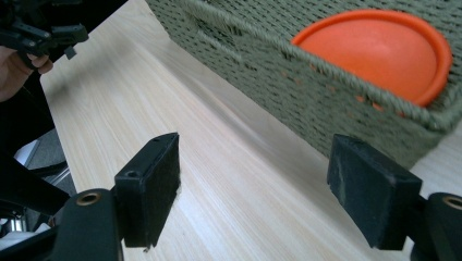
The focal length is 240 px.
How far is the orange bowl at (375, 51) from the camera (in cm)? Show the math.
Actual size: about 13.2 cm
Edge pixels: (328, 17), (447, 77)
Size in the image = sqrt((447 - 328)^2 + (77 - 17)^2) = 133 px
Distance = focal length * actual size / size in the image = 240 * 13.2 / 133 = 23.8 cm
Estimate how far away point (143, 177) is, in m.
0.067
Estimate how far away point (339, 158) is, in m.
0.092
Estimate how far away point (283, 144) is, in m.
0.247
